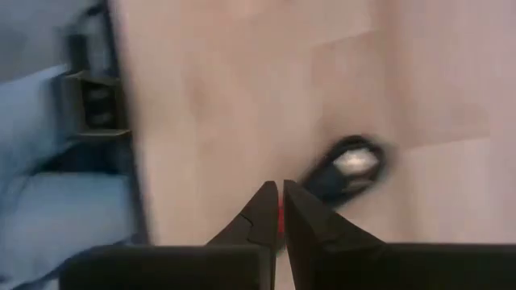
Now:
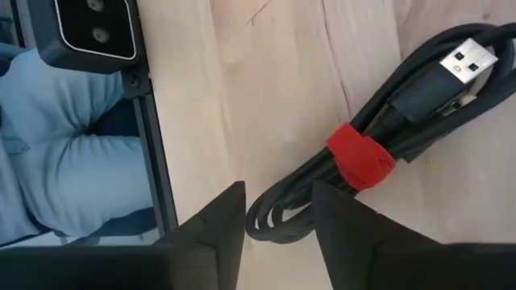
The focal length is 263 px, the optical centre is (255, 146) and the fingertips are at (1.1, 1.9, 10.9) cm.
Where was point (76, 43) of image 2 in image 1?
[81, 129]
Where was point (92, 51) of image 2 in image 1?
[92, 133]
